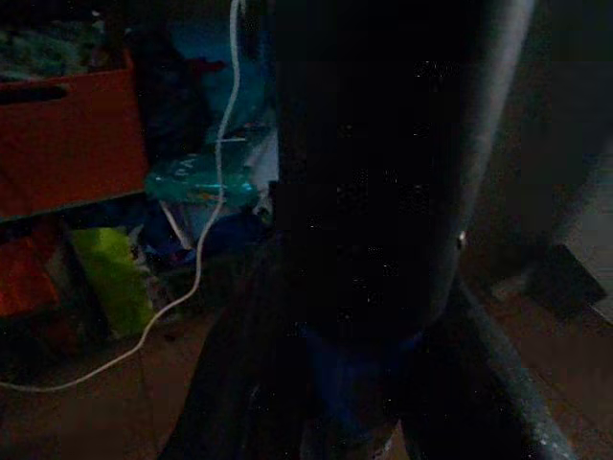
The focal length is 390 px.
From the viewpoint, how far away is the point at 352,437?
0.07 metres

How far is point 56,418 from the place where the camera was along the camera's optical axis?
0.84 meters

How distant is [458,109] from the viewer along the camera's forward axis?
0.05 meters

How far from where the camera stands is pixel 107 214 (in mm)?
751

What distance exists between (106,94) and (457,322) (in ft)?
2.02

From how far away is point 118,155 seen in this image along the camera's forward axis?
0.63 meters

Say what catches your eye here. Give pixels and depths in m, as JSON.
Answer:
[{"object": "blue handle", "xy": [350, 393], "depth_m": 0.066}]

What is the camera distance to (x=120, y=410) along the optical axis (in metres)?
0.85

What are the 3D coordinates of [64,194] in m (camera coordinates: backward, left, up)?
(-0.637, 0.398, 0.055)

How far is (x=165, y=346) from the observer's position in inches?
38.15

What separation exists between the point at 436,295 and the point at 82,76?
60.7 cm

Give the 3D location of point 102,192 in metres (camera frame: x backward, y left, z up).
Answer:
(-0.663, 0.349, 0.061)

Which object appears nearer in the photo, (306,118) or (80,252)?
(306,118)

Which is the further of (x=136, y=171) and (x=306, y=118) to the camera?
(x=136, y=171)

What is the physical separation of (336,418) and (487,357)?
0.03 meters

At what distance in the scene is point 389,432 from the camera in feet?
0.25

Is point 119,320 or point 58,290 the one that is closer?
point 58,290

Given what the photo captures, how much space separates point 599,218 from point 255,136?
2.959 feet
